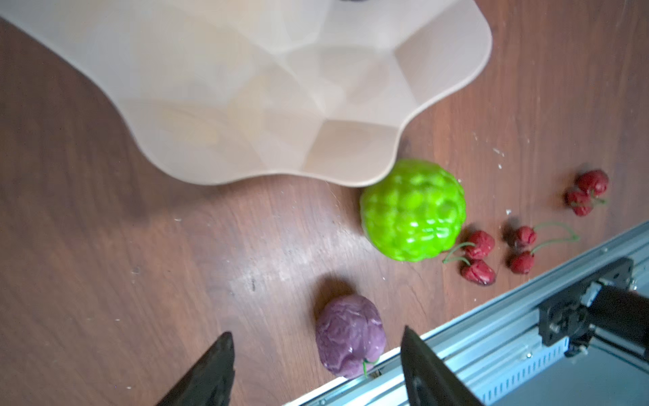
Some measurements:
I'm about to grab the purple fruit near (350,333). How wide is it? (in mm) I'd put it at 55 millimetres.
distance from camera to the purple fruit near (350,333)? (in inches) 6.8 inches from the camera.
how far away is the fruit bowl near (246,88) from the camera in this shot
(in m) I'd estimate 0.149 metres.
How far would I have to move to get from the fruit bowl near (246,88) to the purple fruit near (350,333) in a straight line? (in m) Approximately 0.179 metres.
